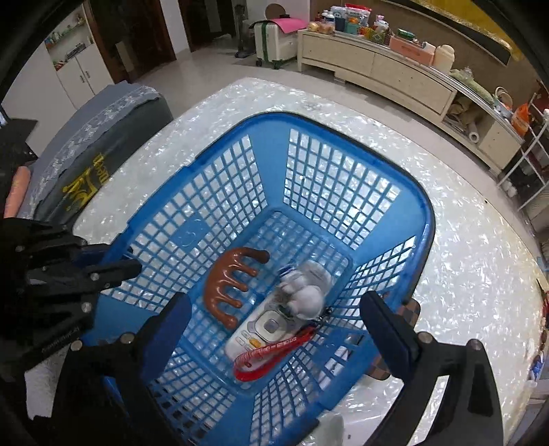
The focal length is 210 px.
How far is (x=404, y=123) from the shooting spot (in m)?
1.073

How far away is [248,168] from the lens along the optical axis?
0.216 meters

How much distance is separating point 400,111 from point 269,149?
4.906 feet

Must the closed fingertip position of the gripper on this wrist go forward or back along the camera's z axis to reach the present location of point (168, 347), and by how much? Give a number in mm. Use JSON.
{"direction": "back", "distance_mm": 54}

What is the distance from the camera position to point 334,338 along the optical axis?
16.0 cm

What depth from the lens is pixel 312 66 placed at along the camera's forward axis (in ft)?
4.567

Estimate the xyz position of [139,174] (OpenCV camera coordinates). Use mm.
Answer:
(-276, -120, 347)

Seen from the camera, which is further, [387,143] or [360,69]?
[360,69]

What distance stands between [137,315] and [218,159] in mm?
182

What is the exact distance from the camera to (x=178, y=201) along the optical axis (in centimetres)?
18.1

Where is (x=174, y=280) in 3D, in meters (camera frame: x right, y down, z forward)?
(-0.119, 0.053, 0.220)

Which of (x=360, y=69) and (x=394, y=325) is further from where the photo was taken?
(x=360, y=69)

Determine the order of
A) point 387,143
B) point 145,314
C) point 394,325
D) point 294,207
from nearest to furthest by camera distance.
1. point 394,325
2. point 145,314
3. point 294,207
4. point 387,143

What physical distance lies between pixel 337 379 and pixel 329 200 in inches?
7.09

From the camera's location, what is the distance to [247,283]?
0.252m

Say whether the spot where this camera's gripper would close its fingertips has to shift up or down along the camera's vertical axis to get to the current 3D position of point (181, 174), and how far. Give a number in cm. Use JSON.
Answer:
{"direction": "up", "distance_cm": 8.5}

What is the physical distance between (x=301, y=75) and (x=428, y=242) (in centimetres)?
176.9

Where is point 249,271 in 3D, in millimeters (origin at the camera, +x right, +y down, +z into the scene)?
(-33, 44, 249)

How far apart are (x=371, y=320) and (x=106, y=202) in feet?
1.543

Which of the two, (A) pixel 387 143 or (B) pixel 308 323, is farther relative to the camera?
(A) pixel 387 143

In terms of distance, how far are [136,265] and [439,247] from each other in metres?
0.390

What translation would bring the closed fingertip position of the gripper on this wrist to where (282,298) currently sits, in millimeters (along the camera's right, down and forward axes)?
(5, 32, 91)

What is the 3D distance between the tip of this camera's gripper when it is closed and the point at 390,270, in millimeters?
95

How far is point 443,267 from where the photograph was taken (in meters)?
0.248

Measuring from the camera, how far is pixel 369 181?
176 mm

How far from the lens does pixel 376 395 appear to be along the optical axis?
0.186 meters

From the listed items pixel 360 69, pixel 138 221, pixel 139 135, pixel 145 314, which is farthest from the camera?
pixel 360 69
